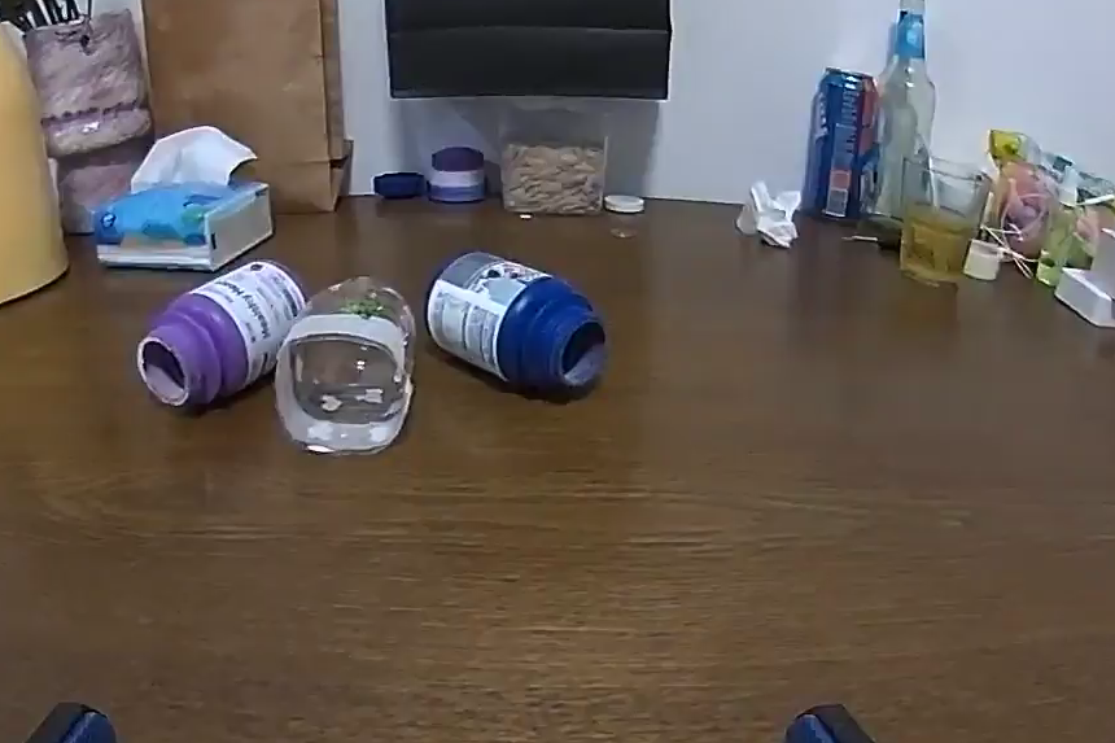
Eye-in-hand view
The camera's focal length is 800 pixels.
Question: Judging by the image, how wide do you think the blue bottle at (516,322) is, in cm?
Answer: 6.0 cm

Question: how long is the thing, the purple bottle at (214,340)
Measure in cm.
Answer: 10.5 cm

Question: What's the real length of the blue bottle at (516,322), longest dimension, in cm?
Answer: 10.4 cm

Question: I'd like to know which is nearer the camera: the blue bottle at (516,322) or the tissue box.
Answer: the blue bottle

